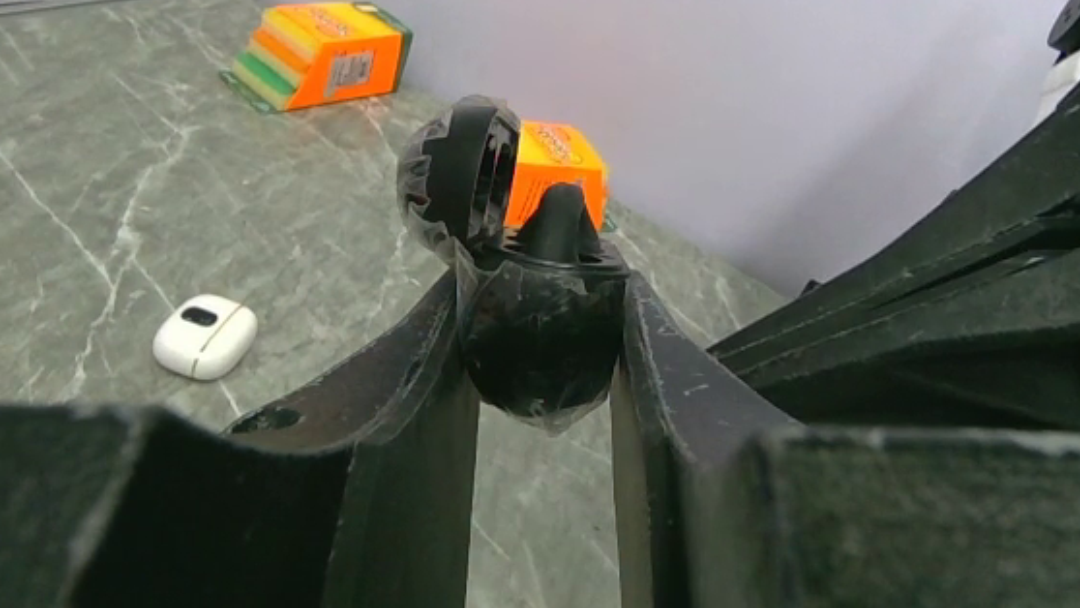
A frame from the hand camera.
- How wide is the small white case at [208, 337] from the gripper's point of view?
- about 1.7 in
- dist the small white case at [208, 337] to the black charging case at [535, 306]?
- about 14.8 in
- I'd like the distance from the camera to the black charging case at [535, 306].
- about 3.9 in
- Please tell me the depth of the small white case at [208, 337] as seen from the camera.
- about 16.2 in
